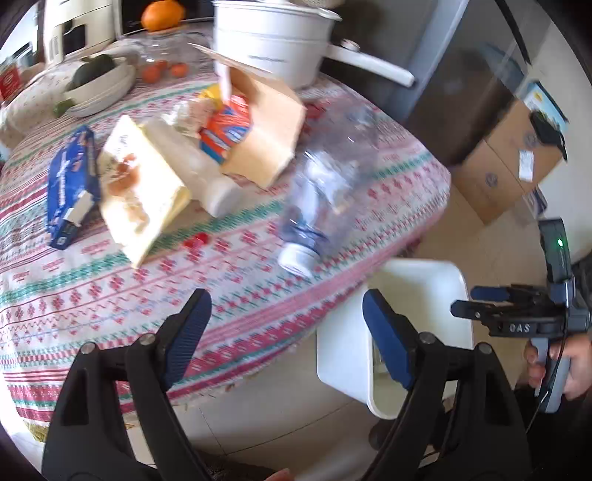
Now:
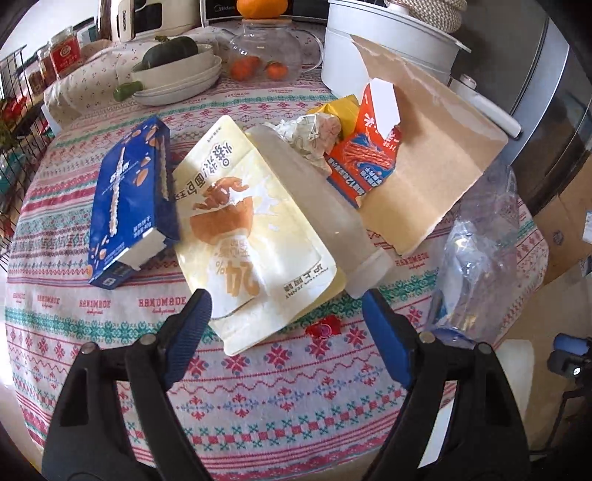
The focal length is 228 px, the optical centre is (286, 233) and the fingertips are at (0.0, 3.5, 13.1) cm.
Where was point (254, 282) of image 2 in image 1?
[143, 213]
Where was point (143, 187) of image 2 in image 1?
[79, 171]
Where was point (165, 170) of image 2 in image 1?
[92, 159]
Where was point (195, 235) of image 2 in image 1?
[110, 194]
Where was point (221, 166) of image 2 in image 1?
[124, 149]
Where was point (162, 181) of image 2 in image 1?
[90, 166]
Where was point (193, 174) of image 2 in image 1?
[109, 158]
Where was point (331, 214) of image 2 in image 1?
[188, 162]
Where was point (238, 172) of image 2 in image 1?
[132, 149]
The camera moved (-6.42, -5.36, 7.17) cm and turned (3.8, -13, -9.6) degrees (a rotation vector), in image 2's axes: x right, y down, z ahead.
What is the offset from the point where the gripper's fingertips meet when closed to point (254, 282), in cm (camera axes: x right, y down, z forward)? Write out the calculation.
Match in image 1: (143, 213)
Lens distortion: too large to triangulate
Estimated depth ≈ 13.0 cm
Right of the camera = (x - centre x) · depth / focal length = (254 - 286) · 13.0 / 228 = -1.8 cm
Down from the camera = (y - centre y) · depth / focal length = (282 - 233) · 13.0 / 228 = 2.8 cm
From the fingertips = (right, down, depth) - fingertips = (-1.8, 2.8, 13.0) - (0.0, 3.5, 13.1) = (-1.8, -0.7, -0.1) cm
Between the fingers? yes
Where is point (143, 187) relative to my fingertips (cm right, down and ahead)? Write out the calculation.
Match in image 1: (79, 171)
Lens distortion: too large to triangulate
Estimated depth ≈ 13.7 cm
Right of the camera ≈ -10.2 cm
Down from the camera ≈ -3.3 cm
From the fingertips = (right, down, depth) - fingertips = (-10.2, -3.3, 13.7) - (0.0, 3.5, 13.1) = (-10.2, -6.8, 0.6) cm
Between the fingers? no
